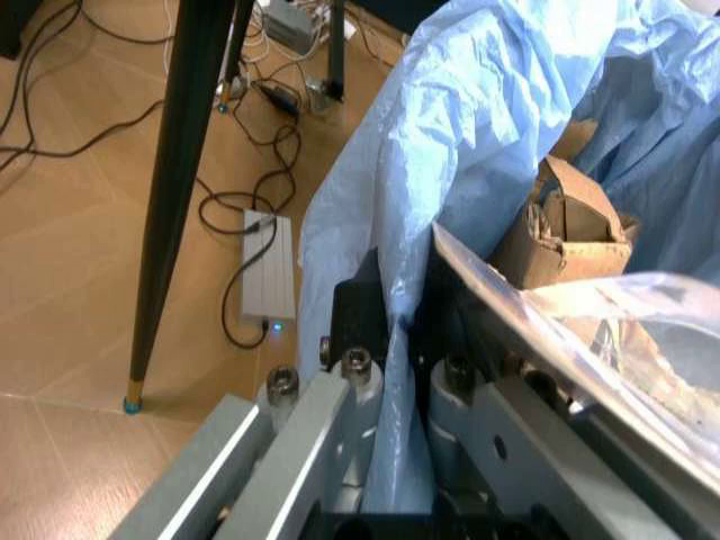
Compute the norm of the vector from the spot at (80,326) to the spot at (335,105).
A) 56.7 cm B) 102.0 cm
Answer:
B) 102.0 cm
Work out how far the spot at (80,326) is from the camera's viewpoint.
A) 154.8 cm B) 73.7 cm C) 325.4 cm D) 683.9 cm
Answer:
B) 73.7 cm
Tell me which of the spot at (177,68) and the spot at (335,105) is more distant from the lens.
A) the spot at (177,68) B) the spot at (335,105)
Answer:
B) the spot at (335,105)
Given the spot at (99,321) and the spot at (231,200), return the one farther from the camera.
A) the spot at (99,321) B) the spot at (231,200)
Answer:
B) the spot at (231,200)
How far does the spot at (89,441) lie from the point of view of this shot?
A) 133.7 cm B) 66.5 cm
Answer:
B) 66.5 cm
So is the spot at (73,390) further from the camera than 38 cm, would you say?
A) No B) Yes
Answer:
B) Yes
